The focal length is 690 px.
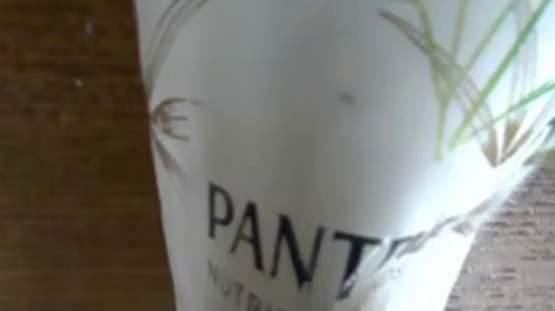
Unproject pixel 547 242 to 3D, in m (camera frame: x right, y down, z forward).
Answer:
(0.049, 0.016, 0.123)

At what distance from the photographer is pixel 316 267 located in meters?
0.077

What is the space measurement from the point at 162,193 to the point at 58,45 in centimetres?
2.4

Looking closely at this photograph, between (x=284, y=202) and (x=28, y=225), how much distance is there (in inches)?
1.81

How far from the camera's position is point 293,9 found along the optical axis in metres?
0.072

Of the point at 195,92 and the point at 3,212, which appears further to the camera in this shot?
the point at 3,212

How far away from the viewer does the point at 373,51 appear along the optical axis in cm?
7.5

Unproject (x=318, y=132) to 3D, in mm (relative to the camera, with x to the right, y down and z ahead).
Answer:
(5, -3, 75)

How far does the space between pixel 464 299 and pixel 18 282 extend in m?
0.077

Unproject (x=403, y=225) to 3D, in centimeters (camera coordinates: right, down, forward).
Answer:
(1.5, 0.8, 8.1)

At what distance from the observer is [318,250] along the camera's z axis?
0.077 meters

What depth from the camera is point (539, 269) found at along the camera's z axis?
126 mm

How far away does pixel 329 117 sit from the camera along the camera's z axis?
0.075 m

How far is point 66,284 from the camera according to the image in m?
0.108

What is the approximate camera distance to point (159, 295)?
0.367 ft

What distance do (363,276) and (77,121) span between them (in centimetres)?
4.6

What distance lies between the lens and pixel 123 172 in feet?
0.333

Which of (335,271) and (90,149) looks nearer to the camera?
(335,271)

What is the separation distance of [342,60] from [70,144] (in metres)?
0.045

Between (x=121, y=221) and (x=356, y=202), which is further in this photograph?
(x=121, y=221)

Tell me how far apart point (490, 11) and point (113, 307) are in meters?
0.073
